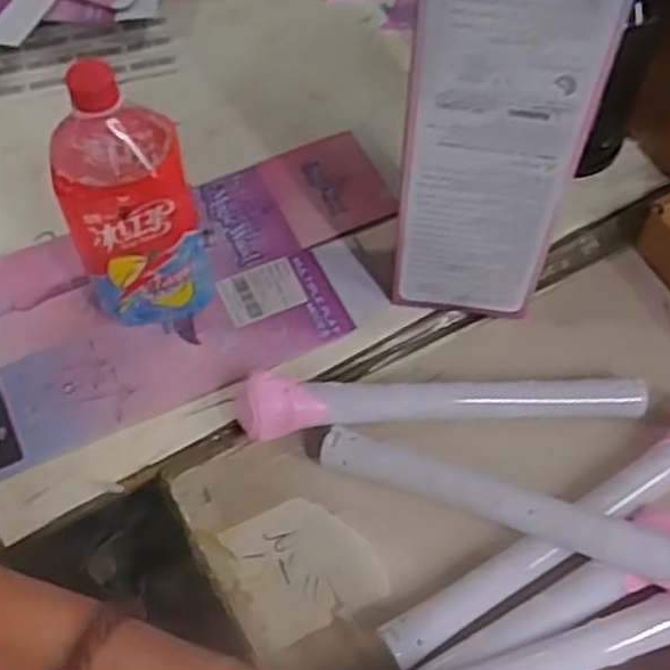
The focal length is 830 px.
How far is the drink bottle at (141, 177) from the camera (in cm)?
59.9
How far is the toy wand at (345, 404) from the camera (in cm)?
63.1
